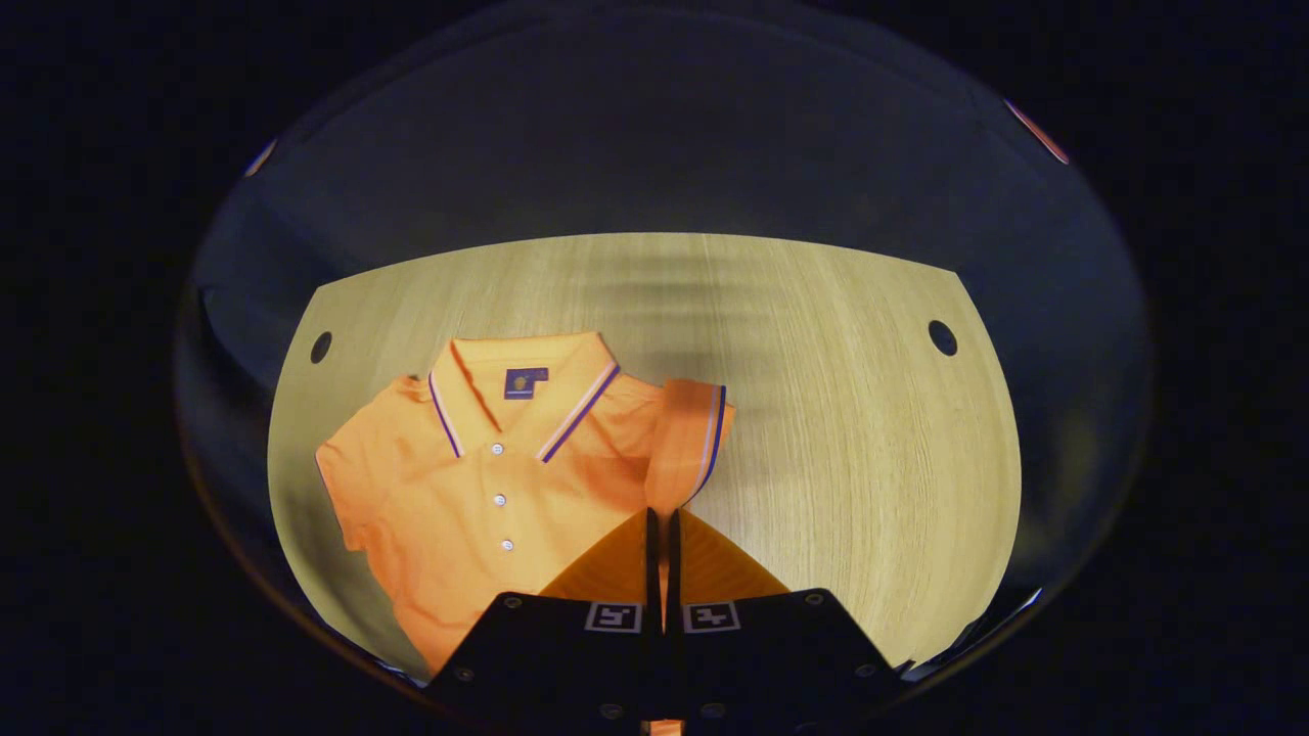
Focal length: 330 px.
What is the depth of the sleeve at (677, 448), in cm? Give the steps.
Actual size ≈ 3.4 cm
Opposite edges: (651, 442), (718, 458)
Size in pixels = sqrt((718 - 651)^2 + (458 - 442)^2) = 69 px
Distance = focal length * actual size / size in pixels = 330 * 3.4 / 69 = 16.3 cm
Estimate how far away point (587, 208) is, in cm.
30.8
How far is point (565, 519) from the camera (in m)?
0.23
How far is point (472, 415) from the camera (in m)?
0.26
